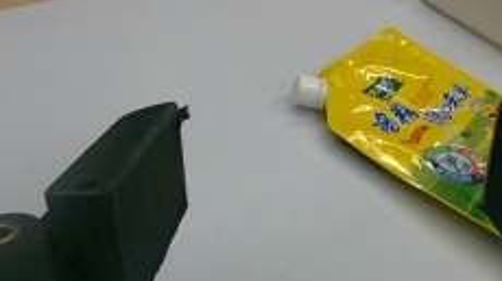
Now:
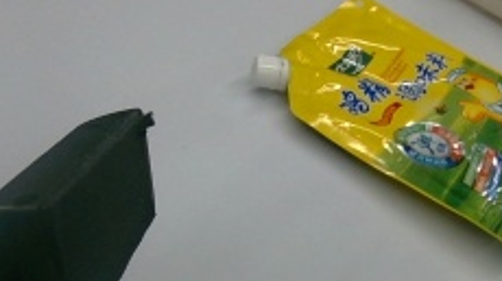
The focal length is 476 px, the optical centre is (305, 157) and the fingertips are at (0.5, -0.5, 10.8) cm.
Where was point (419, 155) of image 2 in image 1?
[446, 171]
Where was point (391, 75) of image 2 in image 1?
[420, 101]
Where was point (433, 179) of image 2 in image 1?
[459, 194]
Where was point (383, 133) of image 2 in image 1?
[413, 151]
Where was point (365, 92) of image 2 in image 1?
[396, 115]
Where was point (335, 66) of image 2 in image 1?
[368, 90]
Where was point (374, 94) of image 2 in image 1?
[403, 117]
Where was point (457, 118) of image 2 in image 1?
[481, 142]
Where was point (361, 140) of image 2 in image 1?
[393, 155]
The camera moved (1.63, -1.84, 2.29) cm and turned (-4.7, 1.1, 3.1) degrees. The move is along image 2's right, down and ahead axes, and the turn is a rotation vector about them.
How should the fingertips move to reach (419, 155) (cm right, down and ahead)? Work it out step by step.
Match in image 1: (446, 171)
Lens distortion: small
Corrected for the turn = (446, 171) rotated by (4.7, -1.1, -3.1) degrees = (436, 125)
Shift in y = 125 - 155 = -30 px
Pixels from centre = 125 - 157 = -32 px
Depth = (focal length × move down - pixels from centre × move ahead) / shift = (476 × (-1.84) - (-32) × 2.29) / (-30) = (-875.84 - (-73.28)) / (-30) = -802.56 / (-30) = 26.8 cm
Right of the camera = (x - centre x) × depth / focal length = (419 - 305) × 26.8 / 476 = 6.4 cm
Down from the camera = (y - centre y) × depth / focal length = (155 - 157) × 26.8 / 476 = -0.1 cm
From the fingertips = (right, down, depth) - fingertips = (6.4, -0.1, 26.8) - (0.5, -0.5, 10.8) = (5.9, 0.4, 16.0) cm
Is that point where the fingertips would close? no
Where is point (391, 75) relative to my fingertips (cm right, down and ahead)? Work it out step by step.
Match in image 1: (420, 101)
Lens distortion: small
Corrected for the turn = (420, 101) rotated by (4.7, -1.1, -3.1) degrees = (408, 55)
Shift in y = 55 - 75 = -20 px
Pixels from centre = 55 - 157 = -102 px
Depth = (focal length × move down - pixels from centre × move ahead) / shift = (476 × (-1.84) - (-102) × 2.29) / (-20) = (-875.84 - (-233.58)) / (-20) = -642.26 / (-20) = 32.1 cm
Right of the camera = (x - centre x) × depth / focal length = (391 - 305) × 32.1 / 476 = 5.8 cm
Down from the camera = (y - centre y) × depth / focal length = (75 - 157) × 32.1 / 476 = -5.5 cm
From the fingertips = (right, down, depth) - fingertips = (5.8, -5.5, 32.1) - (0.5, -0.5, 10.8) = (5.3, -5.0, 21.3) cm
Is that point where the fingertips would close? no
